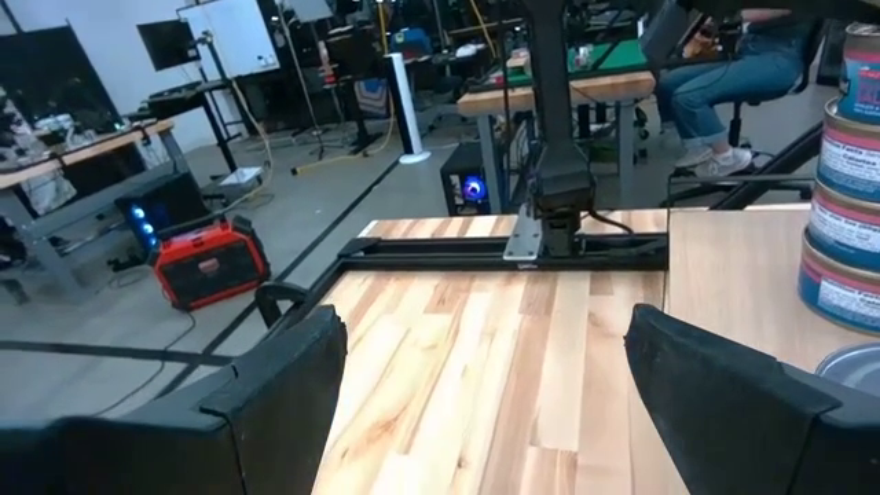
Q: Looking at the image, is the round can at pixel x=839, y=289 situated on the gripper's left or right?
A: right
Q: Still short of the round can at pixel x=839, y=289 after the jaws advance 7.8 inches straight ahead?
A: No.
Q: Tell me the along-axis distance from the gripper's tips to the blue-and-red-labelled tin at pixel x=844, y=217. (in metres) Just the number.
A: 0.147
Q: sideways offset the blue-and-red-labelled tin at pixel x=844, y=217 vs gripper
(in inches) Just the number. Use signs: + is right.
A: +8.6
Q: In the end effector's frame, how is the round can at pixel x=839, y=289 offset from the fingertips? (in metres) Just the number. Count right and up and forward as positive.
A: [+0.228, -0.057, +0.147]
